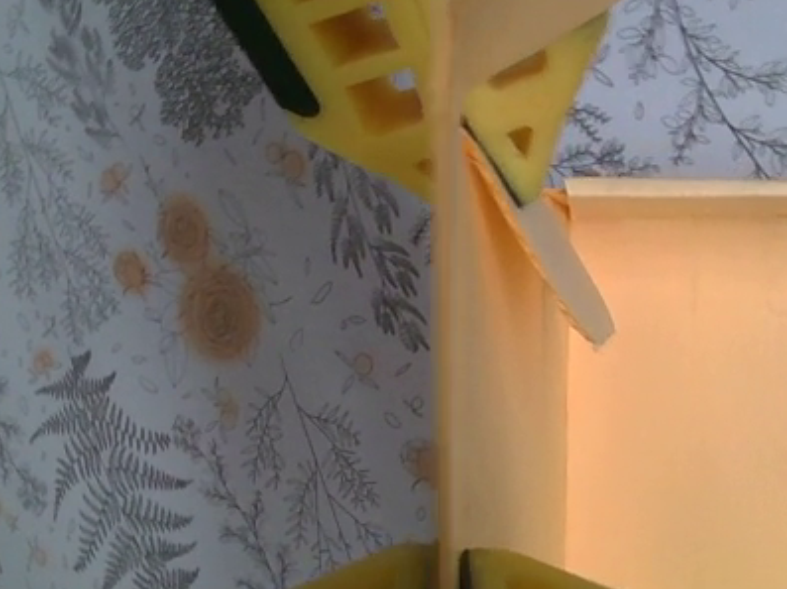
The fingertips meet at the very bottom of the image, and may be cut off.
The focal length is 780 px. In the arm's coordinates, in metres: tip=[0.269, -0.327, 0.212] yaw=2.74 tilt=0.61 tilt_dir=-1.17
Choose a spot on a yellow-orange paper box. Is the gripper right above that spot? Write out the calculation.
Yellow-orange paper box: pixel (768, 463)
Going straight down, the gripper lands at: (687, 382)
Gap right in the image ≈ 0.024 m
Gap up in the image ≈ -0.026 m
Image right, in the arm's axes = (cos(yaw), sin(yaw)) = (cos(2.74), sin(2.74)) = (-0.920, 0.391)
Image up, in the arm's axes = (-sin(yaw), cos(yaw)) = (-0.391, -0.920)
Move = gap right × image right + gap up × image up = 0.024 × (-0.920, 0.391) + (-0.026) × (-0.391, -0.920) = (-0.012, 0.033) m
Goal = tip + move = (0.269, -0.327) + (-0.012, 0.033) = (0.257, -0.294) m
Length of the move = √((-0.012)² + 0.033²) = 0.035 m
Lined up (within 0.02 m)? 0.035 ≥ 0.02, so no
